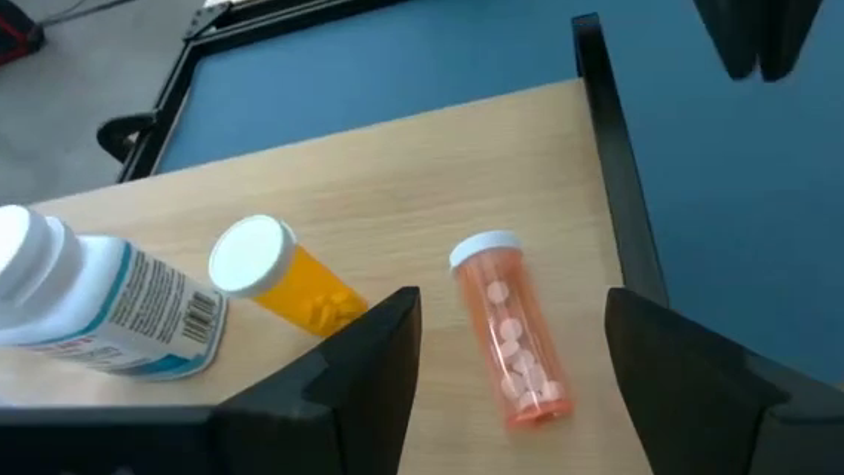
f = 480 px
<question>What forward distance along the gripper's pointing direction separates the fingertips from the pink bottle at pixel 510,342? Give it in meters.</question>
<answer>It's 0.041 m.</answer>
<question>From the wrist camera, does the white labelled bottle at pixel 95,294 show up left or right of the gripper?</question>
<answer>It's left for the white labelled bottle at pixel 95,294.</answer>
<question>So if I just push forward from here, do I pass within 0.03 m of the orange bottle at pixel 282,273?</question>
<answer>no</answer>
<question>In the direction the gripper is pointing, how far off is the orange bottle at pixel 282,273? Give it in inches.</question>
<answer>Around 1.1 in forward.</answer>
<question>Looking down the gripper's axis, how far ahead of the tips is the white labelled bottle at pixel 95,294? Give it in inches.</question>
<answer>Still 1.5 in.</answer>
